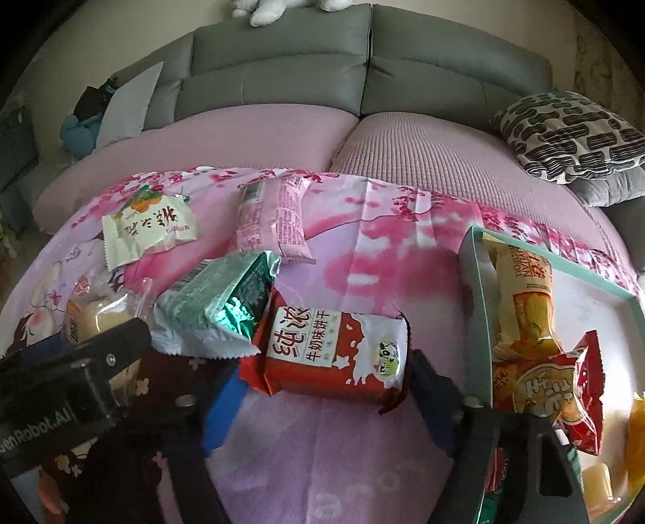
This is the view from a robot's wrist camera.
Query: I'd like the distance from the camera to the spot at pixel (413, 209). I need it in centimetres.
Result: roughly 21.7cm
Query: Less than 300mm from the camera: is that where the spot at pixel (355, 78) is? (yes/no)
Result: no
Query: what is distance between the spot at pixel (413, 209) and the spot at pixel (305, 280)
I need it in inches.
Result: roughly 5.2in
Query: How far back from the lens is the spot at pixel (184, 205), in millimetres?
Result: roughly 193mm
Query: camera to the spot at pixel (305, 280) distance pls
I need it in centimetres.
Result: roughly 16.0cm
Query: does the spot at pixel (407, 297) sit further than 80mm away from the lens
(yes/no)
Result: yes
